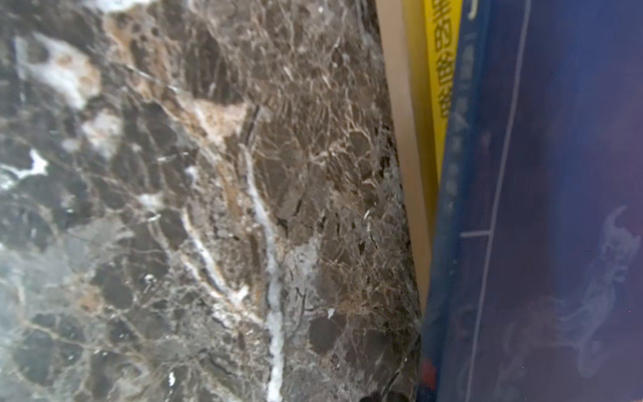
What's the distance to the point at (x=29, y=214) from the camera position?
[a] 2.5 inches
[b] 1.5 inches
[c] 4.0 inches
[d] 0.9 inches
c
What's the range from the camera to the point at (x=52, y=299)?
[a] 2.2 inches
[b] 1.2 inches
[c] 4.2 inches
c
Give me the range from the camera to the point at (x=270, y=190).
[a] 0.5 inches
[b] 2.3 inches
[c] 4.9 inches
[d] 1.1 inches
c
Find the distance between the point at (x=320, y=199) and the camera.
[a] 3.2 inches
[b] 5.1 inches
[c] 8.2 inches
b
